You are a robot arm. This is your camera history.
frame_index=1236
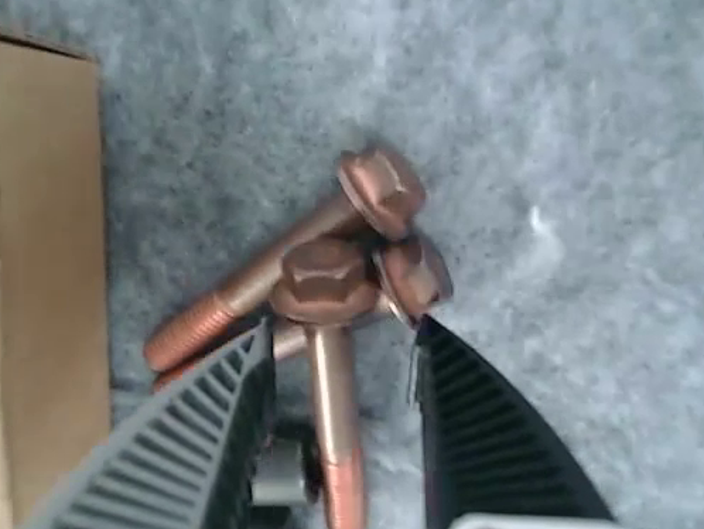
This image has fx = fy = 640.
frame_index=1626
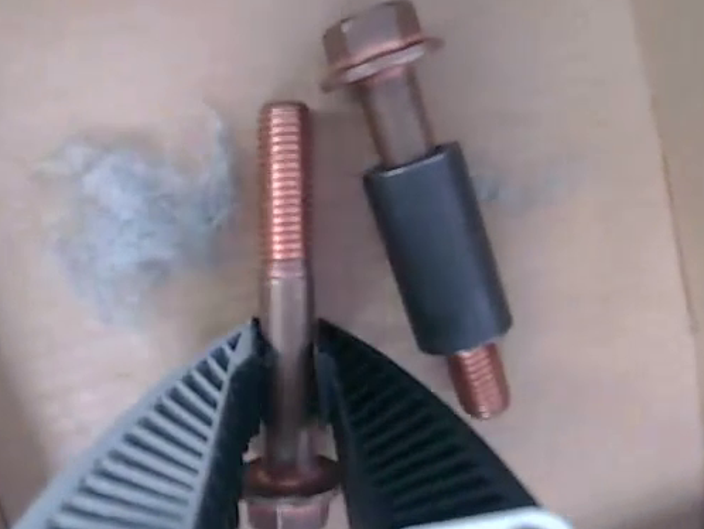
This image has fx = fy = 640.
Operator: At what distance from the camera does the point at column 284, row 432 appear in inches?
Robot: 4.0
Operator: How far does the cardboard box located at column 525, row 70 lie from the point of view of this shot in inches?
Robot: 3.9
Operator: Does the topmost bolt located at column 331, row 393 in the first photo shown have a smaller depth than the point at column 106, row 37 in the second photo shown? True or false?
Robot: false
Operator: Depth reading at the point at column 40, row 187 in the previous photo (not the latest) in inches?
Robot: 4.8
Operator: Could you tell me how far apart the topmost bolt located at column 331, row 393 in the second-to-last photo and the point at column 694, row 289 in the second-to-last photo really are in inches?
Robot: 3.0
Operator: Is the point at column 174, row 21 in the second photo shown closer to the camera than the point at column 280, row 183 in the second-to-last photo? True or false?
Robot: true
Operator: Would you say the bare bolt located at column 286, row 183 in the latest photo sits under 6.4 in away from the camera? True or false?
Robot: true
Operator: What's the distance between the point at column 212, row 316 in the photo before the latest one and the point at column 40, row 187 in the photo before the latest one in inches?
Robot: 1.7
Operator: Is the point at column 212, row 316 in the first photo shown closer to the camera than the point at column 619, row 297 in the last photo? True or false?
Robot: false
